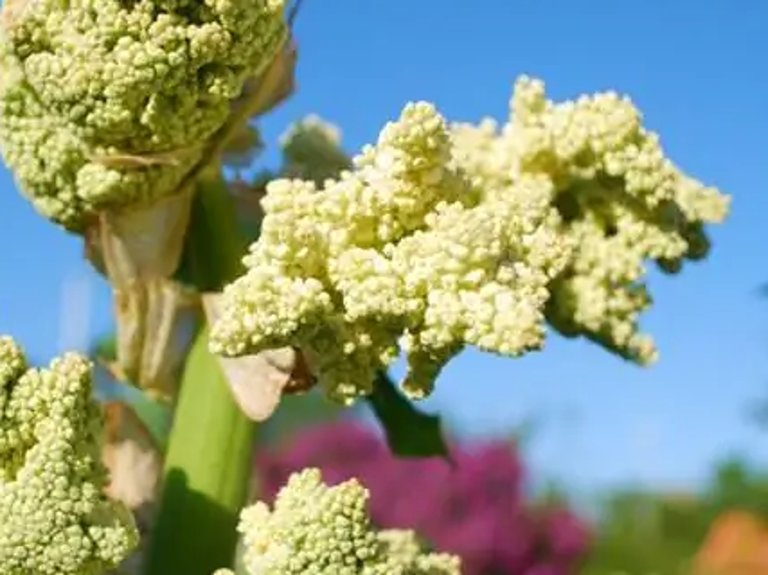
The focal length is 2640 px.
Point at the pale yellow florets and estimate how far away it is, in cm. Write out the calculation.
Pixel: (468, 241)
Edge pixels: (223, 309), (720, 194)
Span in the image = √((720 - 223)² + (309 - 194)²) = 510 px
Physical span ≈ 14.4 cm
Depth = focal length × physical span / span in the image = 2640 × 14.4 / 510 = 74.5 cm
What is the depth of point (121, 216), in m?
0.81
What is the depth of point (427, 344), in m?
0.73
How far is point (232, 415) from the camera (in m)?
0.81
